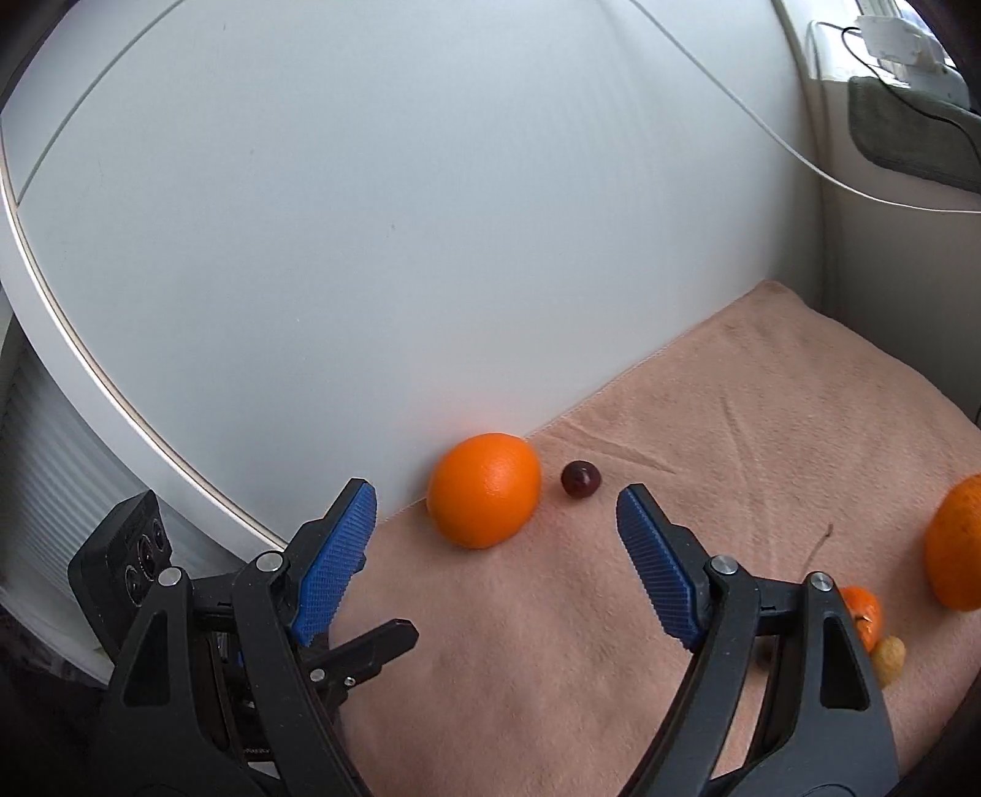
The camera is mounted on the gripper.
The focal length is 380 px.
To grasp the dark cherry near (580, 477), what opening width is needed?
2.3 cm

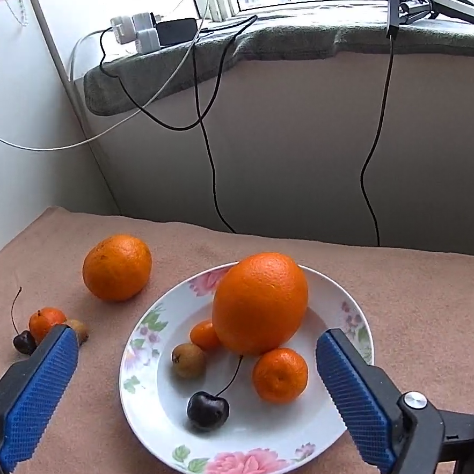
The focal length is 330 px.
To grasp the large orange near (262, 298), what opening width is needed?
6.4 cm

